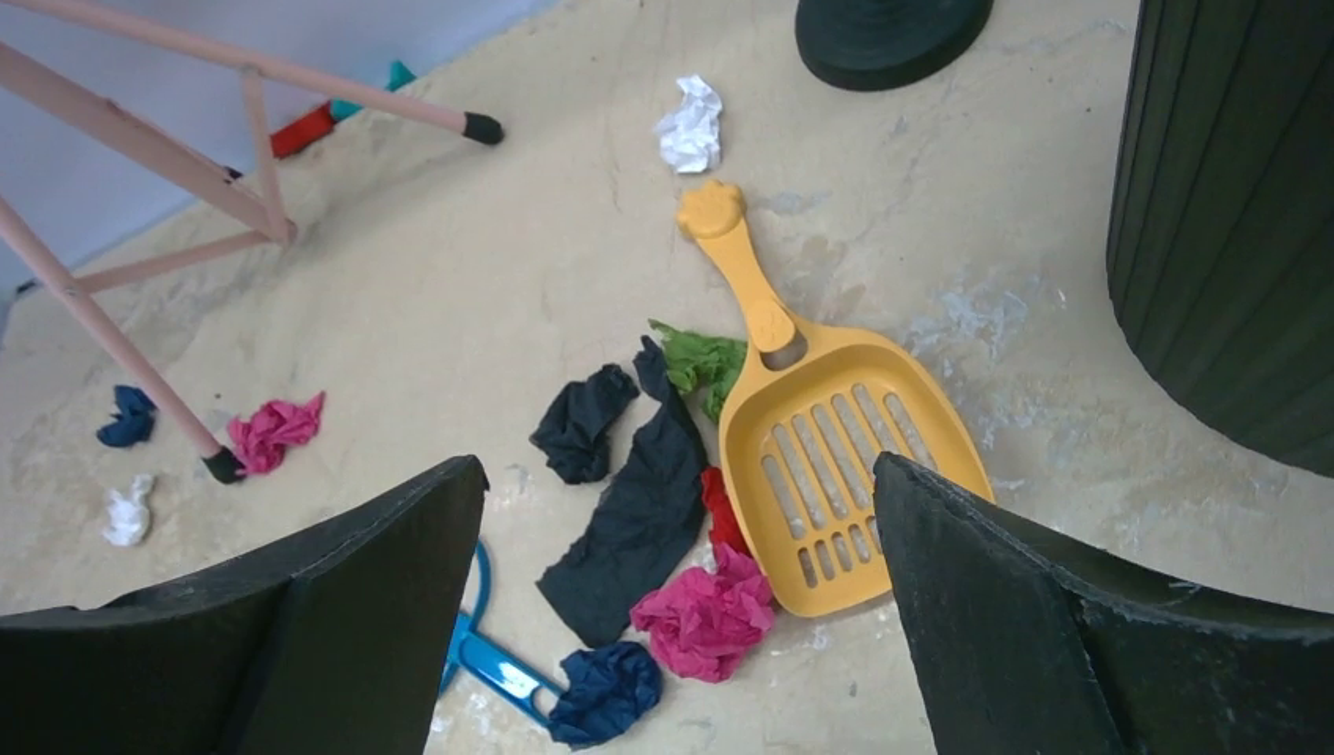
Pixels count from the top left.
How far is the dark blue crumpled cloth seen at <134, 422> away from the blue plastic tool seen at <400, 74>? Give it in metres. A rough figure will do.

around 0.36 m

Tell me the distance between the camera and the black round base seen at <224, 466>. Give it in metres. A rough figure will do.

around 0.48 m

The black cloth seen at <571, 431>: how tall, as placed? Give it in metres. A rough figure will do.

around 0.02 m

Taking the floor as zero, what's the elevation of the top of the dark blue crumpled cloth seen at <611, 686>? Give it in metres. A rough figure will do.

around 0.02 m

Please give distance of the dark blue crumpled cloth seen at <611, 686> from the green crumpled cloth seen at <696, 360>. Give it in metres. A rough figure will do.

around 0.16 m

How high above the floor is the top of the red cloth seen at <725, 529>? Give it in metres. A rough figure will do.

around 0.02 m

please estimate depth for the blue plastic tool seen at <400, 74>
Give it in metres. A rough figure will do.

around 0.58 m

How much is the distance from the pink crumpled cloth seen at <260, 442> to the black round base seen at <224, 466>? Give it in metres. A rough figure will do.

around 0.04 m

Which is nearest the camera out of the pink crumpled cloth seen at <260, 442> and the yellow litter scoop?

the yellow litter scoop

